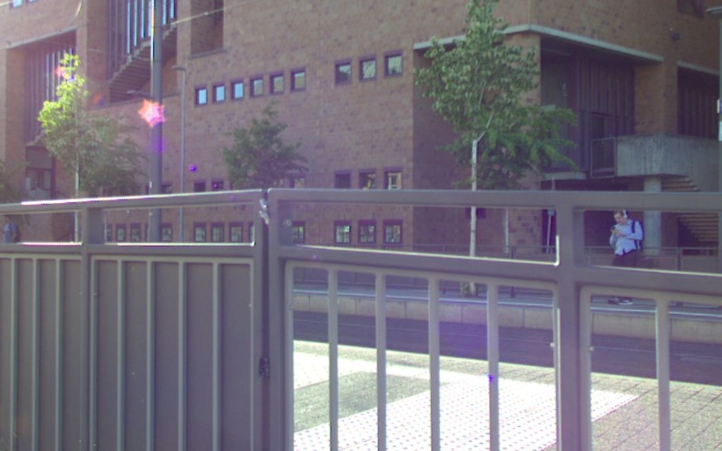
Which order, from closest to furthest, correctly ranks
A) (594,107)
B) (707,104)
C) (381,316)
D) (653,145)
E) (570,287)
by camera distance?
1. (381,316)
2. (570,287)
3. (653,145)
4. (594,107)
5. (707,104)

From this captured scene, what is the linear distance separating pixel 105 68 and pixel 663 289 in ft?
121

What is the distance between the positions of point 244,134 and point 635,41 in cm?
1558

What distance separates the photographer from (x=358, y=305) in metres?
13.7

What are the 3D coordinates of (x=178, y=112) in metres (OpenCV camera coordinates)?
(-8.91, -5.35, 38.41)

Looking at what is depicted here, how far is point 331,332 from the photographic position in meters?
11.8

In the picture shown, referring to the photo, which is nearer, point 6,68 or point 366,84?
point 366,84

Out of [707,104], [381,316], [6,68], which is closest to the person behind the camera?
[381,316]

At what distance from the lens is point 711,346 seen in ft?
34.5

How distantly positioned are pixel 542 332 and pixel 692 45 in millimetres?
27571

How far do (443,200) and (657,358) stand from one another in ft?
76.8

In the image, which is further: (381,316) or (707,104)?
(707,104)

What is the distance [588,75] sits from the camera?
107ft

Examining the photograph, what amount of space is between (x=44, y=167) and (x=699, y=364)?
48.9m

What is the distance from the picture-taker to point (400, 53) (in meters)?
31.1

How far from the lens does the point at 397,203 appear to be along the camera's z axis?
3109cm

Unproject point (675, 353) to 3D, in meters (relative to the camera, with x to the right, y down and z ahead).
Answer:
(3.69, 1.48, 10.03)

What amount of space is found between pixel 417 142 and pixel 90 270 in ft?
45.3

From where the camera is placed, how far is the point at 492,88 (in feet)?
48.3

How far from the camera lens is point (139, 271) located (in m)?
21.2

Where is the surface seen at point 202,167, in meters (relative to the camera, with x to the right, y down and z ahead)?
(-7.52, -2.66, 37.38)

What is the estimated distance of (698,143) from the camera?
31895 mm

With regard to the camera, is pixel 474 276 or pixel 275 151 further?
pixel 275 151
